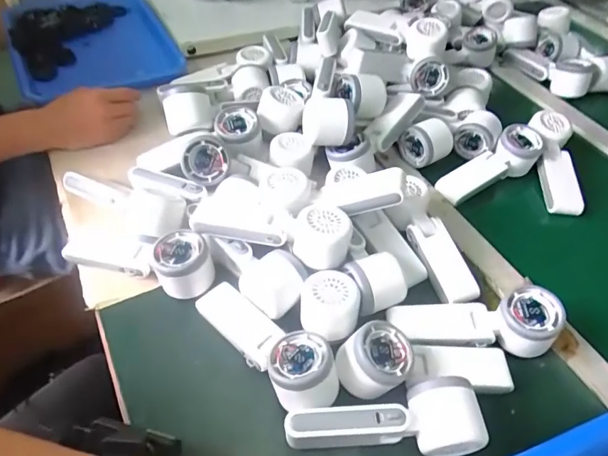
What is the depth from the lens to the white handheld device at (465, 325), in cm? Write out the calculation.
Opposite edges: (406, 337), (566, 311)
True size across the line of sight ≈ 16.6 cm
Size in pixels = √((566 - 406)² + (337 - 311)²) = 162 px
Focal length ≈ 450 px
Distance from the camera = focal length · true size / size in pixels = 450 · 16.6 / 162 = 46.1 cm
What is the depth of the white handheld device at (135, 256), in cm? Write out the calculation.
Opposite edges: (64, 258), (210, 251)
True size across the line of sight ≈ 16.0 cm
Size in pixels = √((210 - 64)² + (258 - 251)²) = 146 px
Distance from the camera = focal length · true size / size in pixels = 450 · 16.0 / 146 = 49.3 cm
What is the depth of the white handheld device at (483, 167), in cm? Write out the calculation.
Opposite edges: (449, 201), (539, 133)
True size across the line of sight ≈ 15.8 cm
Size in pixels = √((539 - 449)² + (201 - 133)²) = 113 px
Distance from the camera = focal length · true size / size in pixels = 450 · 15.8 / 113 = 62.9 cm
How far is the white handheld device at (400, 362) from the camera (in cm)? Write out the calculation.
Opposite edges: (335, 360), (505, 354)
True size across the line of sight ≈ 15.9 cm
Size in pixels = √((505 - 335)² + (360 - 354)²) = 170 px
Distance from the camera = focal length · true size / size in pixels = 450 · 15.9 / 170 = 42.1 cm
